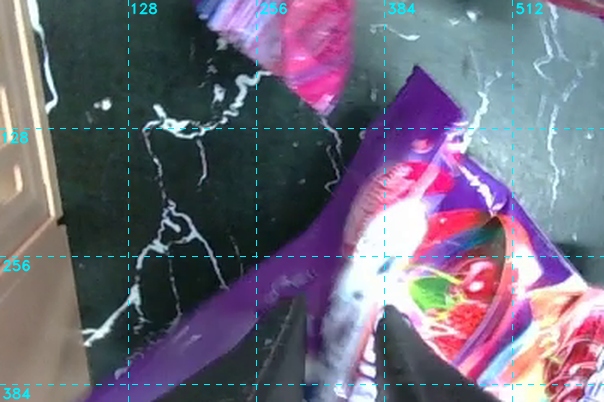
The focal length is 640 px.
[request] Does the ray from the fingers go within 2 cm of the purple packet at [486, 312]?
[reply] No.
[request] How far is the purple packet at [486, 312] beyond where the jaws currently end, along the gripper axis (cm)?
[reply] 0.9 cm.
